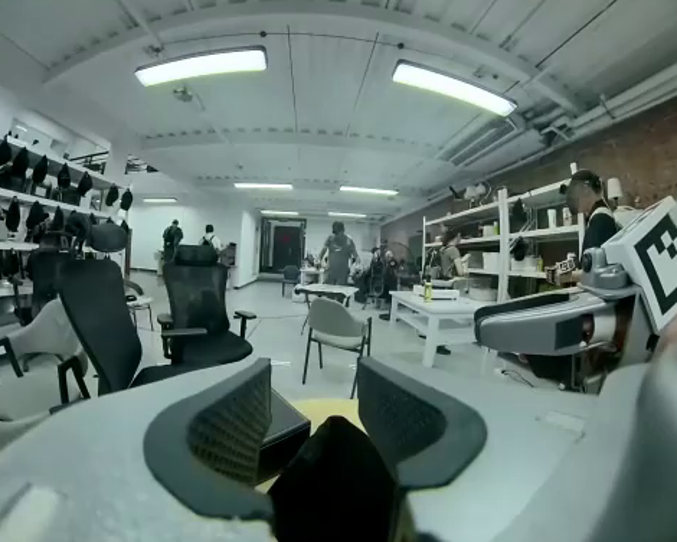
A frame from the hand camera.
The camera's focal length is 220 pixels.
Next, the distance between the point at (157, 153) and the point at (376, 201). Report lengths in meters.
about 4.42 m
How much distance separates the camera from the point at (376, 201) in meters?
about 4.72 m
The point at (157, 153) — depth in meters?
about 2.60 m
